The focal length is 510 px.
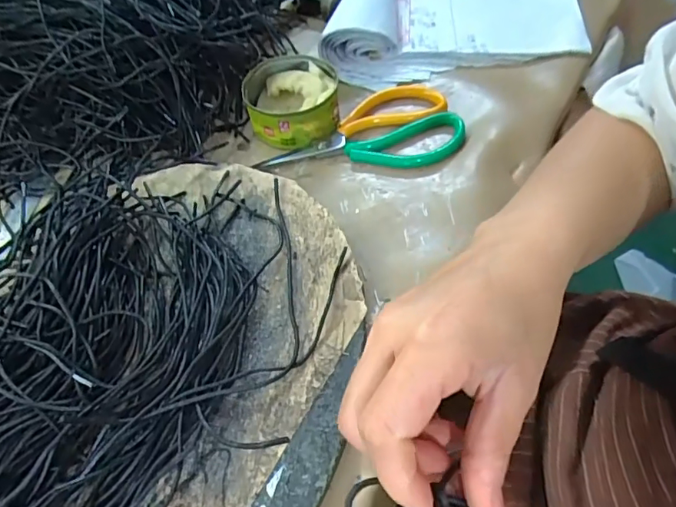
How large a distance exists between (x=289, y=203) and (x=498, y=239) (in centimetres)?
18.9

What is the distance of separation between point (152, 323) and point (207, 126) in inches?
7.45

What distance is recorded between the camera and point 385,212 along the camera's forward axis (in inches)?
15.47

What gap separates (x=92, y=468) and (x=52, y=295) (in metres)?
0.100

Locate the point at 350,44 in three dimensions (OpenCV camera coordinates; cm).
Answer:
(1.2, -19.6, 47.6)

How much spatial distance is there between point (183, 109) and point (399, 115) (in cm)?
18.3

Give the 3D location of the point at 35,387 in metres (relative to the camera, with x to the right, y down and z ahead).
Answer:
(-0.169, 0.075, 0.283)

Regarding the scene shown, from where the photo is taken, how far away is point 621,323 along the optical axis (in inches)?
16.48

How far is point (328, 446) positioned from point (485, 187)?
22.7 cm

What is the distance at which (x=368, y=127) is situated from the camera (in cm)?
44.3

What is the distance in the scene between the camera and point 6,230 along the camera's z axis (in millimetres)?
396

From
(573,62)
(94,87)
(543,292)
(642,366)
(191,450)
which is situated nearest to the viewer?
(543,292)

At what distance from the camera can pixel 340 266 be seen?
0.347 metres

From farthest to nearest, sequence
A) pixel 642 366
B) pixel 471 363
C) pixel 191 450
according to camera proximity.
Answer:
pixel 642 366 > pixel 191 450 > pixel 471 363

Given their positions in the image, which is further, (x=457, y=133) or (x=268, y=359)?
(x=457, y=133)

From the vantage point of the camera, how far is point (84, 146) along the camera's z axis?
423mm

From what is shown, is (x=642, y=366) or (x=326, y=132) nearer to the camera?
(x=642, y=366)

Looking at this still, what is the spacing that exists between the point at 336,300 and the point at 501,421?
15.4 centimetres

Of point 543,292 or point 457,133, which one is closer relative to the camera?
point 543,292

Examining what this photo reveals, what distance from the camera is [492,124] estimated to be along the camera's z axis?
16.84 inches

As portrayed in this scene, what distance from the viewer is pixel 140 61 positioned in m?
0.401

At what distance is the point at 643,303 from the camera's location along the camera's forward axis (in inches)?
16.74

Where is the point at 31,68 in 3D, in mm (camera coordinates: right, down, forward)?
(-244, -147, 404)
